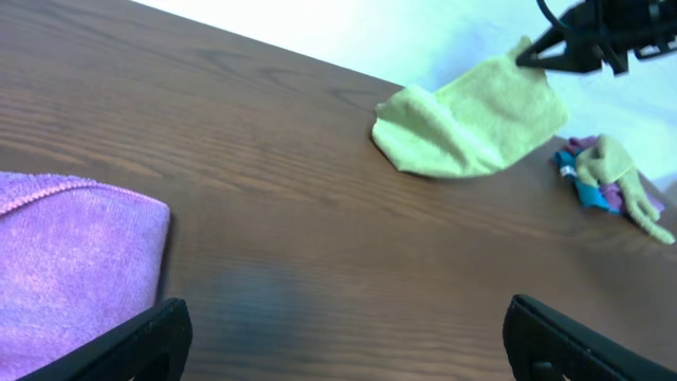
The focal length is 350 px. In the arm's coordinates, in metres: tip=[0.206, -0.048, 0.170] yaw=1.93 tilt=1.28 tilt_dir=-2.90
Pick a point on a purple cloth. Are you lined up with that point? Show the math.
Purple cloth: pixel (83, 228)
Spot straight below the gripper: below the image
Offset right in the image ≈ -0.122 m
Offset up in the image ≈ 0.095 m
Image right, in the arm's axes = (cos(yaw), sin(yaw)) = (cos(1.93), sin(1.93)) = (-0.352, 0.936)
Image up, in the arm's axes = (-sin(yaw), cos(yaw)) = (-0.936, -0.352)
Move = offset right × image right + offset up × image up = -0.122 × (-0.352, 0.936) + 0.095 × (-0.936, -0.352) = (-0.046, -0.148) m
New position = tip + move = (0.206, -0.048) + (-0.046, -0.148) = (0.160, -0.196) m
Distance to move = √((-0.046)² + (-0.148)²) = 0.155 m
Lined up (within 0.02 m)? 0.155 ≥ 0.02, so no
